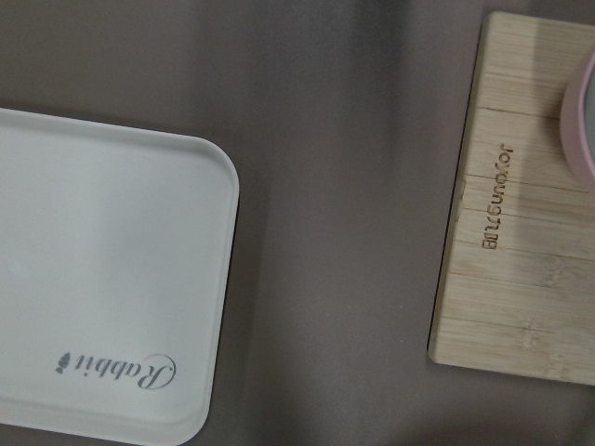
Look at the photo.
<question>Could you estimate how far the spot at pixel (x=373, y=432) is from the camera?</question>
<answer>Around 31.6 centimeters</answer>
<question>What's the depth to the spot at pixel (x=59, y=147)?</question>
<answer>Around 30.3 centimeters</answer>
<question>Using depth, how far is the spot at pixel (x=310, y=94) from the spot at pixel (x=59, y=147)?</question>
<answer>Around 18.1 centimeters</answer>
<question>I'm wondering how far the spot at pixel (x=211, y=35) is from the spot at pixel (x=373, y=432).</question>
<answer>Around 30.6 centimeters</answer>
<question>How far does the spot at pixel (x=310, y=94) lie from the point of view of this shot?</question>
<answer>Around 29.7 centimeters</answer>
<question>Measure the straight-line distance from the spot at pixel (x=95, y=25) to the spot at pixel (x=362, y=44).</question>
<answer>Around 18.4 centimeters</answer>
